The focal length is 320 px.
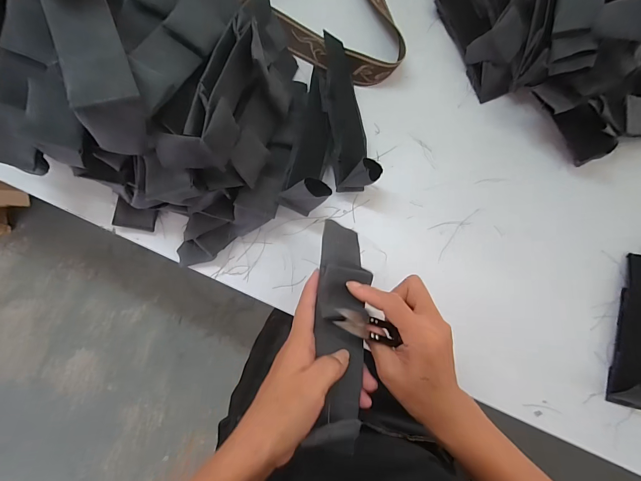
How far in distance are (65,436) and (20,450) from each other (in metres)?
0.18

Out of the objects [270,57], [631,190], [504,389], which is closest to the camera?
[270,57]

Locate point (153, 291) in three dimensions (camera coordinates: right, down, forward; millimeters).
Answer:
(-598, 183, 1156)

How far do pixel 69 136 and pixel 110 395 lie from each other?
1204 mm

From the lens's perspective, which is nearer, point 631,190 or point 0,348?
point 631,190

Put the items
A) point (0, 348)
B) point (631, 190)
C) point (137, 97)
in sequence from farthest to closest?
point (0, 348)
point (631, 190)
point (137, 97)

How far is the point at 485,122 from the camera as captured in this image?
0.45m

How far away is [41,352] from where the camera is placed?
1141 mm

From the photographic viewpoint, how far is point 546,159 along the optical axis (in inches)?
17.85

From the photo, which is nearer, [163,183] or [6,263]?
[163,183]

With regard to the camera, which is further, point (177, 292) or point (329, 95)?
point (177, 292)

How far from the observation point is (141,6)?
0.996ft

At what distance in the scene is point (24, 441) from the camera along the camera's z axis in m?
1.17

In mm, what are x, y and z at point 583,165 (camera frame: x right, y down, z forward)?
(373, -106, 458)

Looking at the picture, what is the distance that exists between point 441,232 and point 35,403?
4.902ft

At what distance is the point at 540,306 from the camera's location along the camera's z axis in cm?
44.7

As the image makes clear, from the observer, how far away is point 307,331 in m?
0.25

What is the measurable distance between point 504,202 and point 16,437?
171.4 cm

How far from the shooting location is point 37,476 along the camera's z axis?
1184mm

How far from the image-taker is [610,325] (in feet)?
1.44

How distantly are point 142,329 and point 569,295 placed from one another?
1.24 metres

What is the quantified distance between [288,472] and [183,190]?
266mm

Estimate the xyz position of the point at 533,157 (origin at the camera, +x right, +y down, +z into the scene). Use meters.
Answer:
(0.295, -0.115, 0.448)
